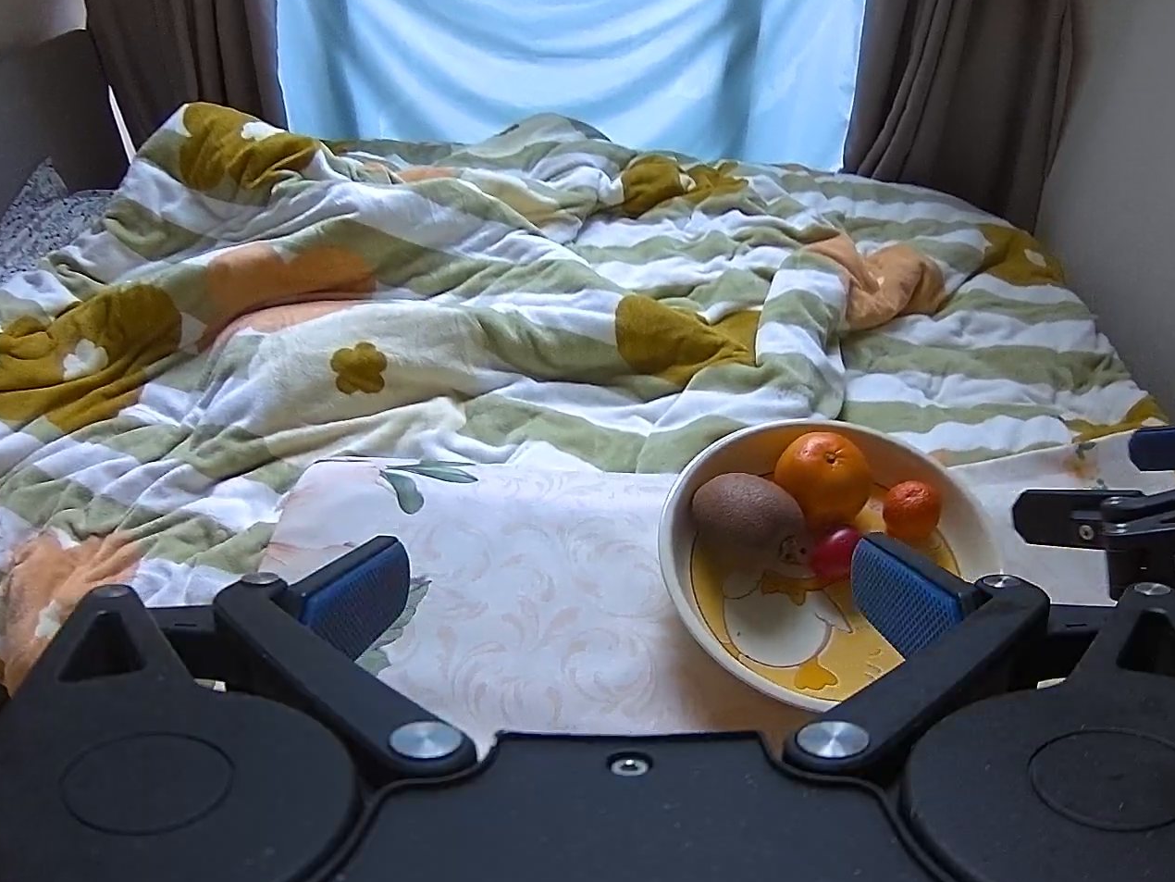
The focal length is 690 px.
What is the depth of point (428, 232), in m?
0.889
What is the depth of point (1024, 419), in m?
0.690
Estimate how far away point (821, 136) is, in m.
1.492
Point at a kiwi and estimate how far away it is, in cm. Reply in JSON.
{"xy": [746, 513], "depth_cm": 34.7}
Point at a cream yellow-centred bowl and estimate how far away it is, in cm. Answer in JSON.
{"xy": [807, 646], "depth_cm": 32.8}
